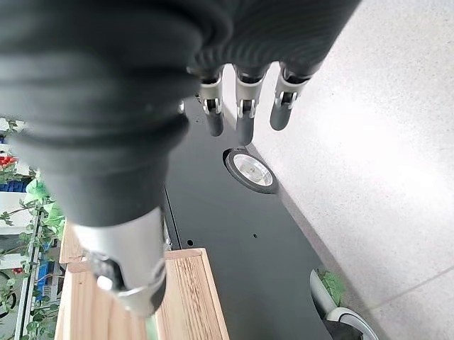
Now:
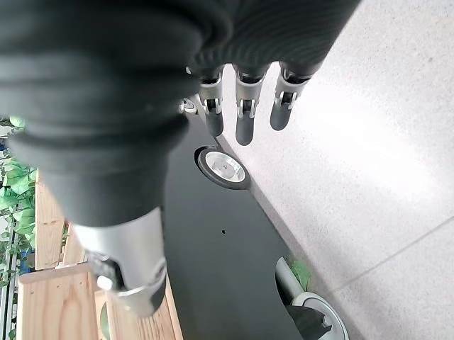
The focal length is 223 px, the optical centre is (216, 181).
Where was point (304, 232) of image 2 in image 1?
[338, 243]
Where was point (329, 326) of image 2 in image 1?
out of view
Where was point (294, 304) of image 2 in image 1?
[328, 319]
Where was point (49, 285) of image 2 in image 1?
hidden
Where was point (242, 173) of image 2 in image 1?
[269, 177]
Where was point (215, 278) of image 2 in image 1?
[249, 283]
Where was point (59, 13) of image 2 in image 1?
on the gripper
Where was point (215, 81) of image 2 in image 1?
on the gripper
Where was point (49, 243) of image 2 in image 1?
[75, 237]
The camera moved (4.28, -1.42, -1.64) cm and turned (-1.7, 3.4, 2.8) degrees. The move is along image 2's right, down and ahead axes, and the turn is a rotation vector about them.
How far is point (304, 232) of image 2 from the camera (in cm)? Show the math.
In image 1: (338, 243)
Lens distortion: small
Without the rotation = (338, 243) rotated by (1.7, -3.4, -2.8) degrees = (323, 229)
Disparity in x = 323 - 304 = 19 px
Pixels from centre = 323 - 216 = 107 px
Depth = (focal length * move right - pixels from centre * move ahead) / disparity = (223 * 4.28 - 107 * (-1.64)) / 19 = (954.44 - (-175.48)) / 19 = 1129.92 / 19 = 59.5 cm
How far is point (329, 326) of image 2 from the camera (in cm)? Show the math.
In image 1: out of view, so can't triangulate
Depth by eye ≈ 46.2 cm
